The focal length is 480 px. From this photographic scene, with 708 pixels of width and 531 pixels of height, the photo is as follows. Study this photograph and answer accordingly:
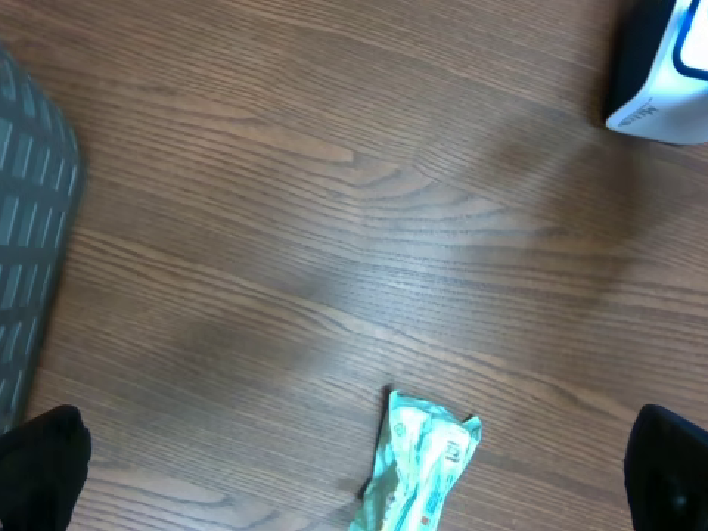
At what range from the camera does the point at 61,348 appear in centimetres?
34.8

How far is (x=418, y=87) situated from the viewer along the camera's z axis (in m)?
0.389

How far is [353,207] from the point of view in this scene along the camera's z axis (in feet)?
1.244

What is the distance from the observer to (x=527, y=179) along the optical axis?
398 millimetres

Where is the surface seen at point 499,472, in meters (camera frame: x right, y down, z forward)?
(0.116, 0.166, 0.388)

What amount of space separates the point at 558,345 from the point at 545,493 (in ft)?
0.393

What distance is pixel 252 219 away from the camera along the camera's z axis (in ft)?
1.210

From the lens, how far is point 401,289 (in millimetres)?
382

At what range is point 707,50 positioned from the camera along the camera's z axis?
34.4 cm

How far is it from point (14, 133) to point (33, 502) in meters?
0.214

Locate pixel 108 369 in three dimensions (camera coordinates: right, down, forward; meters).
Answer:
(-0.186, 0.079, 0.352)

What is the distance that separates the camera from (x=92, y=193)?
1.160 ft

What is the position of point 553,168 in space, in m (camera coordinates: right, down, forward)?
(0.163, -0.079, 0.401)

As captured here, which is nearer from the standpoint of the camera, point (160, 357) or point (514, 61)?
point (160, 357)

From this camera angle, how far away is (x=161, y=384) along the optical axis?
1.171 ft

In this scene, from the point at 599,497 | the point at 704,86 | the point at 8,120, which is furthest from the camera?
the point at 599,497

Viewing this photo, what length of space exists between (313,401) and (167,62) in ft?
0.942

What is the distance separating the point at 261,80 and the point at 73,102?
145 mm

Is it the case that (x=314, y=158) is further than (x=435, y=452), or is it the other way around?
(x=314, y=158)

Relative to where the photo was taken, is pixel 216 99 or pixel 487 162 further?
pixel 487 162

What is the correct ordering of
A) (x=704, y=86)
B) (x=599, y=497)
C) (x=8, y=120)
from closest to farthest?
(x=8, y=120), (x=704, y=86), (x=599, y=497)

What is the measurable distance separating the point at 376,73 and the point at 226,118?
12.5 cm

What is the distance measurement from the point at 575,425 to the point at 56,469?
1.318ft
